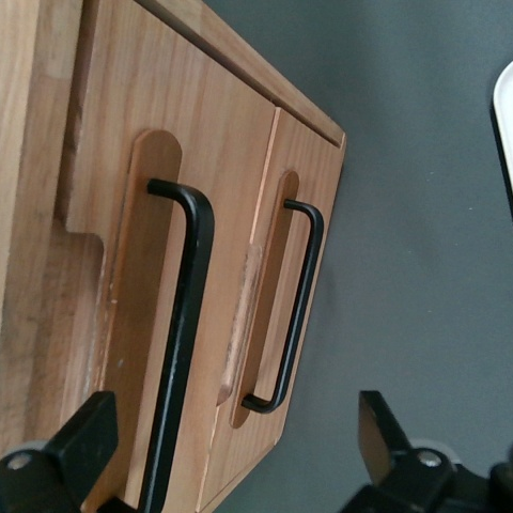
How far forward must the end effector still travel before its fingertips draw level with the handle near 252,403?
0.163 m
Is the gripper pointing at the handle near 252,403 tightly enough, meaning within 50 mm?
nope
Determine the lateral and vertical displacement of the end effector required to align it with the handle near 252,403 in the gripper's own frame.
right by 0.003 m, down by 0.085 m
